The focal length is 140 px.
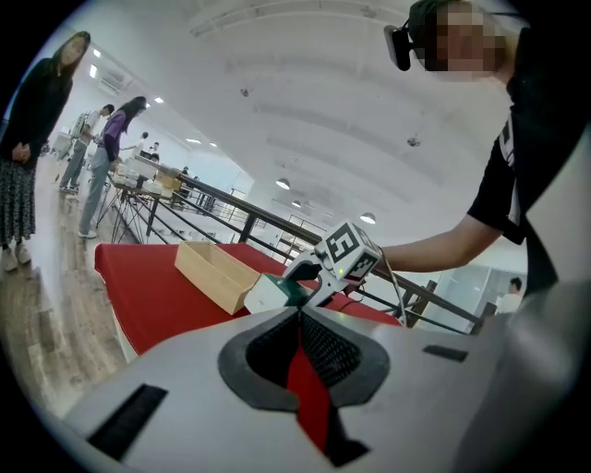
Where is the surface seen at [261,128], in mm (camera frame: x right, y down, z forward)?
(-1037, -3273, 3560)

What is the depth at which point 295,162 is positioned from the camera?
454.8cm

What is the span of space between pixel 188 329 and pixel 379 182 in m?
4.771

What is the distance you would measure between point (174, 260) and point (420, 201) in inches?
209.43

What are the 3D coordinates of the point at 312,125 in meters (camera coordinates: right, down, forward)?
(0.415, -2.781, 2.927)

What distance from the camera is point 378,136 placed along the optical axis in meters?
2.445

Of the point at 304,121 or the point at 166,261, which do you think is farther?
the point at 304,121

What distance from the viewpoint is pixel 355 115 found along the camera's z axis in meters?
2.256

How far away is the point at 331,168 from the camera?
412.7 cm

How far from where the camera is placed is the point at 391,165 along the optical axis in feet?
9.670

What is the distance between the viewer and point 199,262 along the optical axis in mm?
302

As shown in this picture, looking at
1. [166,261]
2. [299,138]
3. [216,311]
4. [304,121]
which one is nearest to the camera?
[216,311]

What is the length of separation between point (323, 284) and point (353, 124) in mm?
3637

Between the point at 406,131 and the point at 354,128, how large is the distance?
114.9cm

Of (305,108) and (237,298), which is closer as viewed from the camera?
(237,298)

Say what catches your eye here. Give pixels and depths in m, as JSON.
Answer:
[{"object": "container", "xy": [213, 274], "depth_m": 0.291}, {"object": "packet", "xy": [272, 294], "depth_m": 0.227}]

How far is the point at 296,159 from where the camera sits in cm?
440.2

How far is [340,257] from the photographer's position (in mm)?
209
